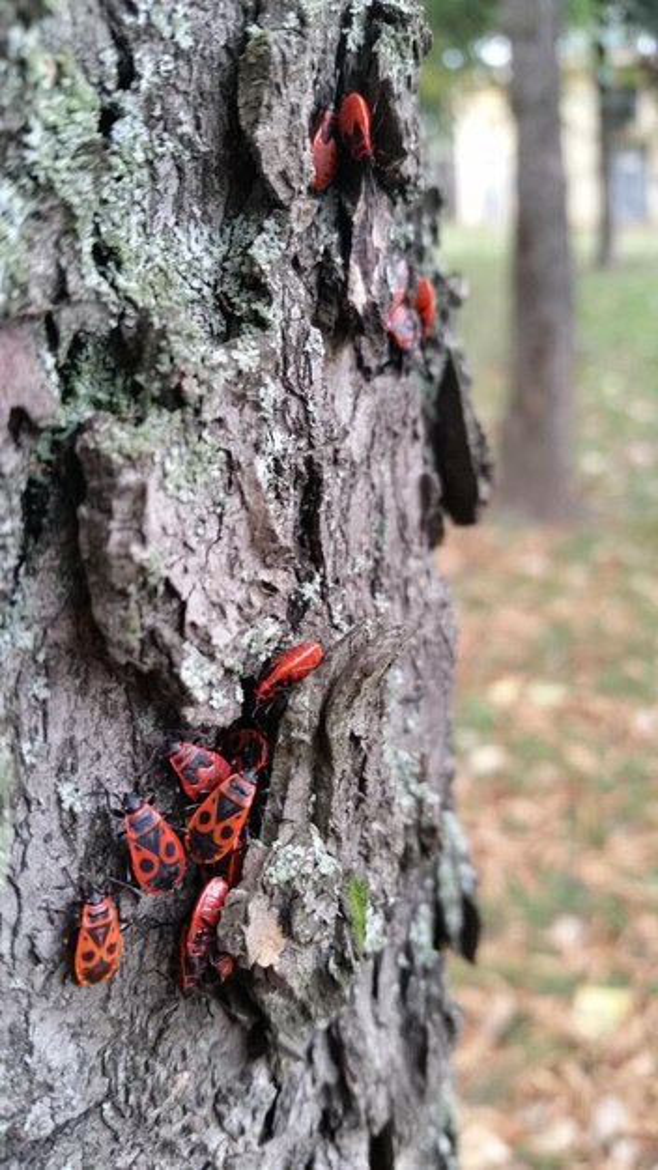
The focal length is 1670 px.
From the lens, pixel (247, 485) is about 160 millimeters away.
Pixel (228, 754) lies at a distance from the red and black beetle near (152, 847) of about 15 millimeters.
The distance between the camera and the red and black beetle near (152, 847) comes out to 159 millimeters.
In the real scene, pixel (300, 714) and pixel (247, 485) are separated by 24 millimeters, point to point.
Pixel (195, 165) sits 158 millimeters from the camera.
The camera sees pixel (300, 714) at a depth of 168 millimeters.
